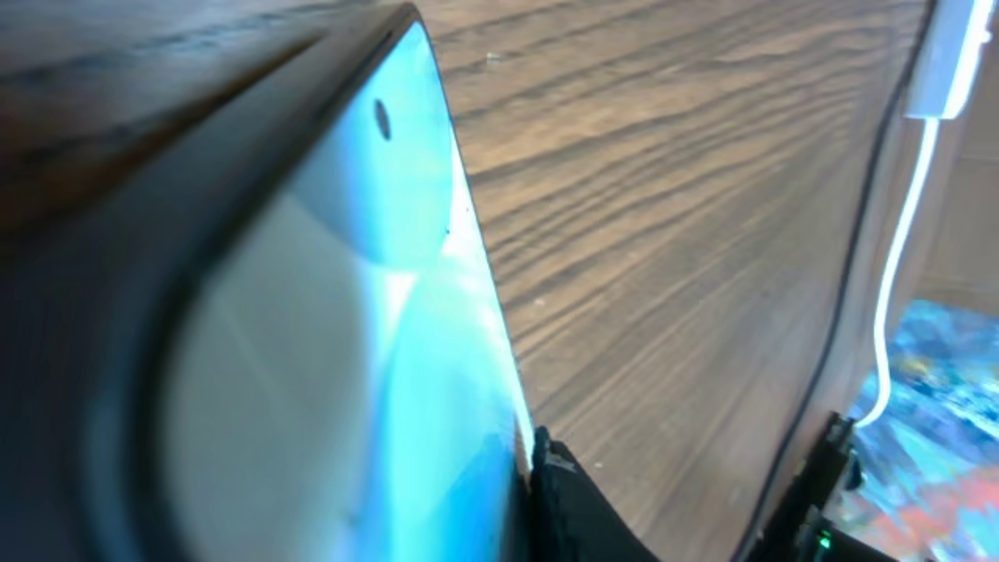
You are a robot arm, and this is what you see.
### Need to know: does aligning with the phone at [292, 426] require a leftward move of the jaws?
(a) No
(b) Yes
b

